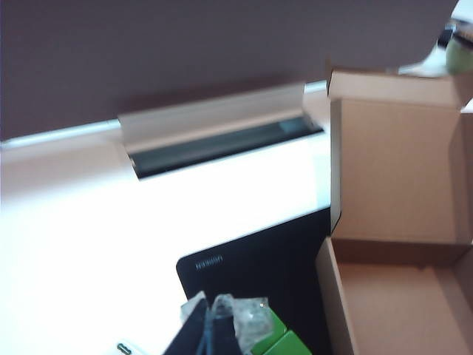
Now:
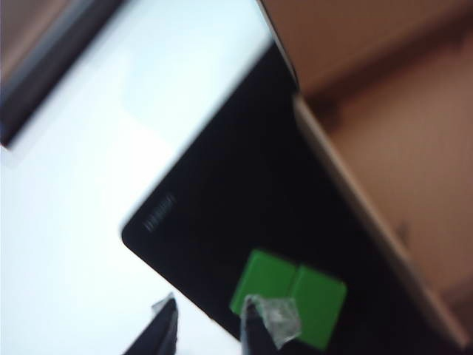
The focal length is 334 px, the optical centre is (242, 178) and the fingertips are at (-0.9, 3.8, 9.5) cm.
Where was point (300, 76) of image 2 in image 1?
[337, 226]
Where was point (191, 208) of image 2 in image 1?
[229, 270]
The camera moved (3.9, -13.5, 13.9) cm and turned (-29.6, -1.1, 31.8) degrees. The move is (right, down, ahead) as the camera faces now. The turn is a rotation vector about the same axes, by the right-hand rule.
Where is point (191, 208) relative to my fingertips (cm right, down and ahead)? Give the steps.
Match in image 1: (229, 270)
Lens distortion: small
With the camera's turn undone = (229, 270) rotated by (29.6, 1.1, -31.8) degrees = (238, 94)
Shift in y = 94 - 208 = -114 px
Pixels from centre = 94 - 178 = -84 px
Depth = (focal length · move down - pixels from centre · move ahead) / shift = (334 · (-13.5) - (-84) · 13.9) / (-114) = (-4509 - (-1167.6)) / (-114) = -3341.4 / (-114) = 29.3 cm
Right of the camera = (x - centre x) · depth / focal length = (191 - 242) · 29.3 / 334 = -4.5 cm
Down from the camera = (y - centre y) · depth / focal length = (208 - 178) · 29.3 / 334 = 2.6 cm
Offset = (right, down, depth) - fingertips = (-4.5, 2.6, 29.3) - (-0.9, 3.8, 9.5) = (-3.6, -1.2, 19.8) cm
Between the fingers? no
